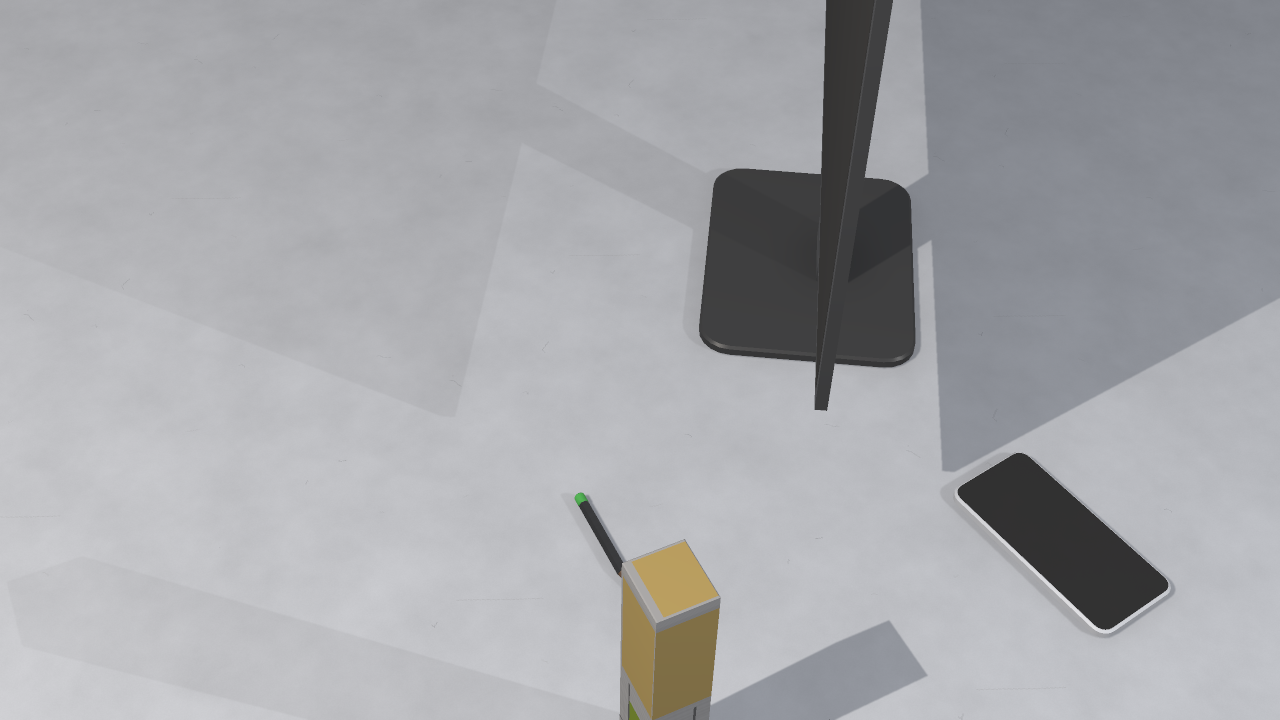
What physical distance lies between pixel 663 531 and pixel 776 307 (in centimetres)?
23.4

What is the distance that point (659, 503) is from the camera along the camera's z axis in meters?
1.088

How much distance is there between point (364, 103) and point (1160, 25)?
782mm

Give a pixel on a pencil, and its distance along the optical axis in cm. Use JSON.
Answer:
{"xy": [599, 532], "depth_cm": 106.1}

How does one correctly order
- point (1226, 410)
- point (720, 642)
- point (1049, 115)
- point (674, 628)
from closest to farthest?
point (674, 628) → point (720, 642) → point (1226, 410) → point (1049, 115)

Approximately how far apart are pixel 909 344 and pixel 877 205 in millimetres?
164

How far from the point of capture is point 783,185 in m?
1.315

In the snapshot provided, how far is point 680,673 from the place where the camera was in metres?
0.831

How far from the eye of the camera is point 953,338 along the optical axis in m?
1.206

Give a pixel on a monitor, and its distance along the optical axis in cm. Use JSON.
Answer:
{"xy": [784, 226], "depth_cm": 127.9}

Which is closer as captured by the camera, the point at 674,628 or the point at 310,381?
the point at 674,628

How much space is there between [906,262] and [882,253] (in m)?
0.021

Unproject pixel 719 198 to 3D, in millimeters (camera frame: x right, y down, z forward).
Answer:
(68, -138, 1302)

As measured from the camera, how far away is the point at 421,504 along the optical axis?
108.4cm

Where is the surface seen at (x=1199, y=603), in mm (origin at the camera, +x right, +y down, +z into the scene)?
(381, 166, 1037)

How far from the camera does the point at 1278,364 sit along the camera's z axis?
3.912 feet

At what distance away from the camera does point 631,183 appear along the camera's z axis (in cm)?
132.9

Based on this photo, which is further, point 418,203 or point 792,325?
point 418,203

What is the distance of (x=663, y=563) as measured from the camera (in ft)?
2.649
